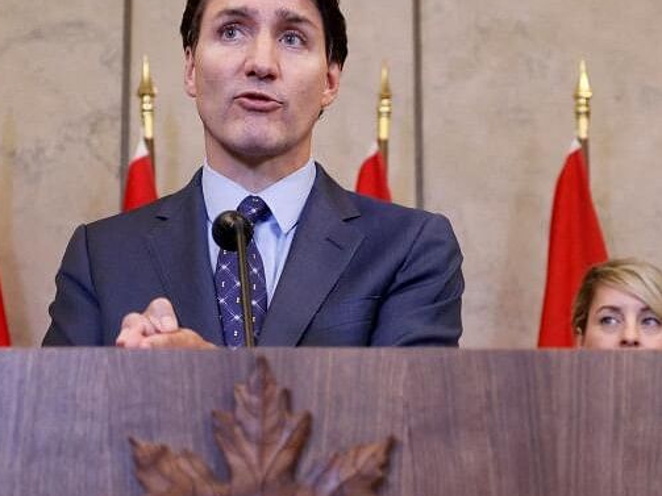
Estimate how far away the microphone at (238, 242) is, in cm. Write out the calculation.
Opposite edges: (237, 210), (244, 344)
Actual span parallel to the image plane ≈ 14.2 cm
Apparent span = √((244 − 237)² + (344 − 210)²) = 134 px
Focal length ≈ 1620 px
Depth = focal length × actual span / apparent span = 1620 × 14.2 / 134 = 171.7 cm
